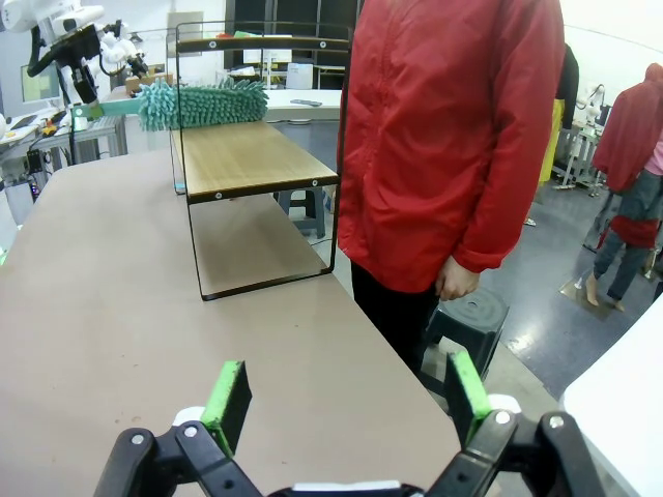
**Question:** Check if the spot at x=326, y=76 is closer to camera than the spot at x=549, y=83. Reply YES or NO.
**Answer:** NO.

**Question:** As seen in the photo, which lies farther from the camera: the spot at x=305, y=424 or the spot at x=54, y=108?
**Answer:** spot at x=54, y=108

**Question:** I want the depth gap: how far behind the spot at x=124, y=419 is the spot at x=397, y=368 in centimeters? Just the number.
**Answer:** 10.3

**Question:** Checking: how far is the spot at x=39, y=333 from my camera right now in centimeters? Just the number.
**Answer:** 40.3

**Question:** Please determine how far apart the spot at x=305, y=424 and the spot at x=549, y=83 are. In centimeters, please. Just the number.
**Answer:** 53.3

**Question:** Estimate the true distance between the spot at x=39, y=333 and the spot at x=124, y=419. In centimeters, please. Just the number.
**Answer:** 21.7

